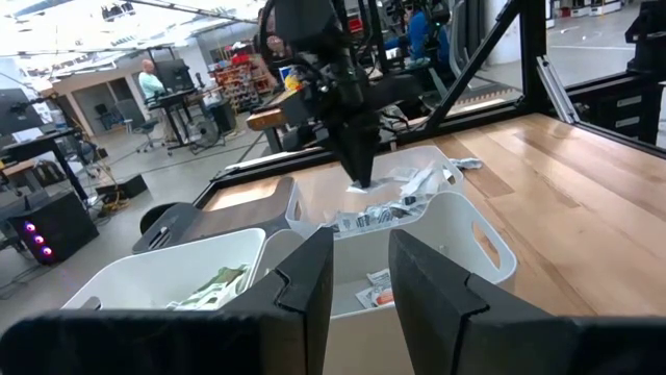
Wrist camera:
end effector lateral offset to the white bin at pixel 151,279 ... 229 millimetres left.
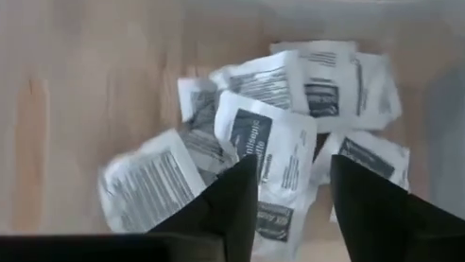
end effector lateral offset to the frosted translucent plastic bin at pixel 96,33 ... 107 millimetres left.
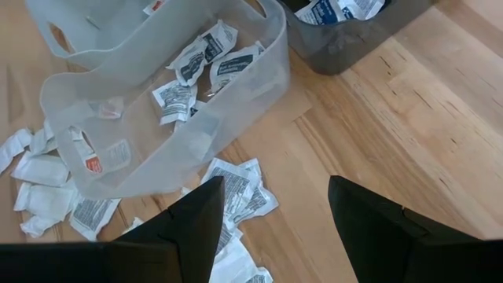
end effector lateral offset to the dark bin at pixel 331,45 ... 44 millimetres right.
